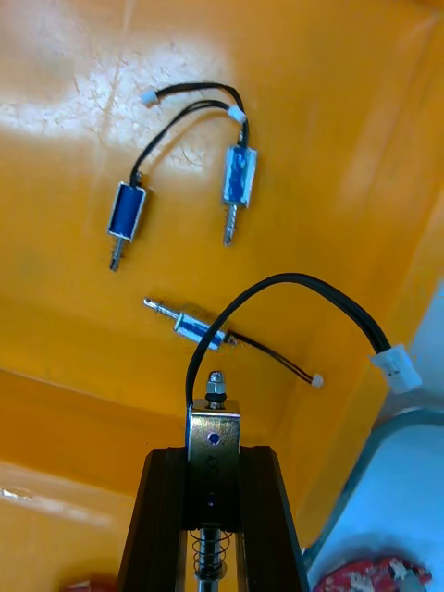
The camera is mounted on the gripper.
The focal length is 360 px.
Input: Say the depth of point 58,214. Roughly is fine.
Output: About 22 cm.
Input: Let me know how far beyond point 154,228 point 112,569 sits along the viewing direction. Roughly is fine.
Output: About 8 cm.
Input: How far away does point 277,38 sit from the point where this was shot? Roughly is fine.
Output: About 18 cm.
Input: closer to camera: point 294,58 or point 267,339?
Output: Point 294,58.
